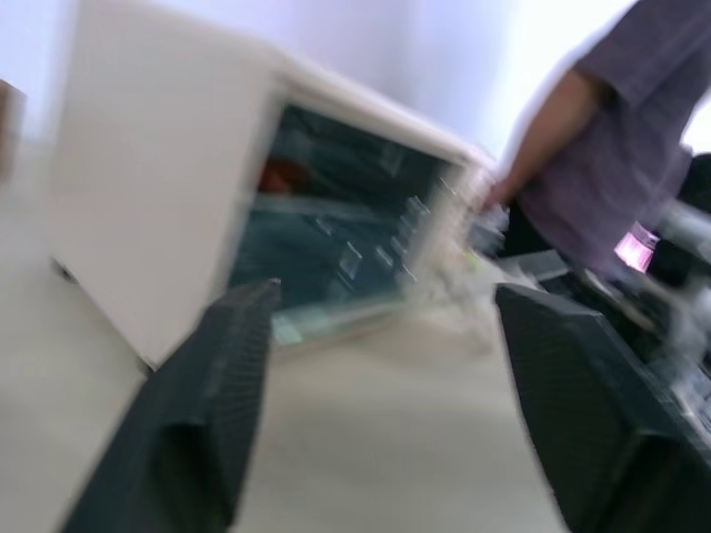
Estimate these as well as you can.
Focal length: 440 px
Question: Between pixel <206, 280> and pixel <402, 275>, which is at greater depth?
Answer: pixel <402, 275>

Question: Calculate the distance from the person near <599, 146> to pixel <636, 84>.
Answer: Close to 13.4 centimeters.

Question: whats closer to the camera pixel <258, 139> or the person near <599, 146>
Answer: Looks like pixel <258, 139>.

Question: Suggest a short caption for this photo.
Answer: A gripper faces a boxy white appliance while someone stands nearby.

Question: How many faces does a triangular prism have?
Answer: A triangular prism has five faces.

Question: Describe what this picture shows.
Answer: A blurry, tilted view past a gripper's two jaws shows a pale boxy appliance with a dark glass-like front on a light surface, with a person in a dark short-sleeved top standing beside it.

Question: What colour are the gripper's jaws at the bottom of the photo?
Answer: The gripper's jaws are black.

